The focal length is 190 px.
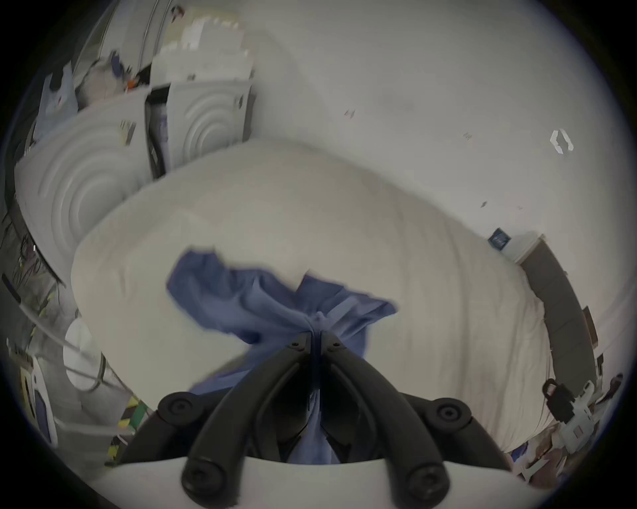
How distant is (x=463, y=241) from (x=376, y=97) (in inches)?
34.17

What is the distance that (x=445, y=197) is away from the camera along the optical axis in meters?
0.94

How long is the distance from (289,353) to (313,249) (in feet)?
1.17

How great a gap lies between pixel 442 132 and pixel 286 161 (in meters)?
0.84

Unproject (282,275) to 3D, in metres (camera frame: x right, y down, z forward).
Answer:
(-0.074, 0.041, 0.371)

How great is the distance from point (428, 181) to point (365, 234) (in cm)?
73.7

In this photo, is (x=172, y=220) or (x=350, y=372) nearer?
(x=350, y=372)

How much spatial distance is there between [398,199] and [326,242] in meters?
0.53

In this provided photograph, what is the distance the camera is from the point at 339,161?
36.06 inches

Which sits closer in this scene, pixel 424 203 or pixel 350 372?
pixel 350 372

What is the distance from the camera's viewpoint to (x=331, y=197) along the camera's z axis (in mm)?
613

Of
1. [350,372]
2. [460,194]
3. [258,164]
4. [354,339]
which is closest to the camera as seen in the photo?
[350,372]

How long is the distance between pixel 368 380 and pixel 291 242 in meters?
0.39

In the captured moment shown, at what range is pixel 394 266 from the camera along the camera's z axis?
470 millimetres

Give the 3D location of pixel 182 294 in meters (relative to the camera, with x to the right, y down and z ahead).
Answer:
(-0.245, 0.071, 0.275)

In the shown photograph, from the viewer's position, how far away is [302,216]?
50.7 cm

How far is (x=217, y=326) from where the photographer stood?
261mm

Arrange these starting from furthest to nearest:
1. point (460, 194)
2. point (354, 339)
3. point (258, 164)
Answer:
point (460, 194) > point (258, 164) > point (354, 339)

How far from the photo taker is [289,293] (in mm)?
341

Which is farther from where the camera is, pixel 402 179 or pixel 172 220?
pixel 402 179

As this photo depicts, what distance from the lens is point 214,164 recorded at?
59.6cm

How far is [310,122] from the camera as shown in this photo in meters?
0.93

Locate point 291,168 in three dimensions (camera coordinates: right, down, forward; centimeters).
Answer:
(-11.0, -34.9, 69.8)
